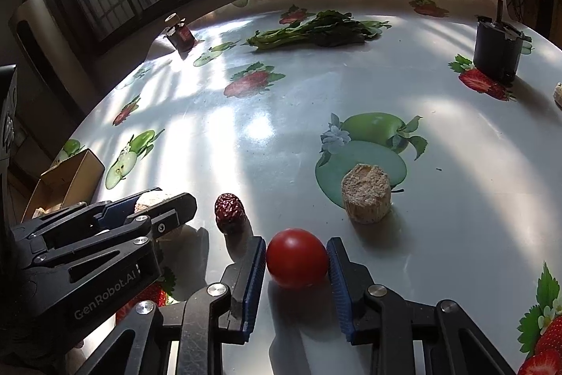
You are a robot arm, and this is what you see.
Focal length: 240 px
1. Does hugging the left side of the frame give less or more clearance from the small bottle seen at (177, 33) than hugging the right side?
less
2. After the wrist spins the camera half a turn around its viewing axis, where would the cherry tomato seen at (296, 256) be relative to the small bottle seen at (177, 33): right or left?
left
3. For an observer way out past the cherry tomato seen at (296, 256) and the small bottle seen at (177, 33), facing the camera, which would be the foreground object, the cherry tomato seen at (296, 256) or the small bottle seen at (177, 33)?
the small bottle
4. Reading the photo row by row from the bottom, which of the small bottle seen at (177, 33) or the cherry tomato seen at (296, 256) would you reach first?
the cherry tomato
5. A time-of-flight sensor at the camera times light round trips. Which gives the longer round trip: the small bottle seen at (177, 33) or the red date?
the small bottle
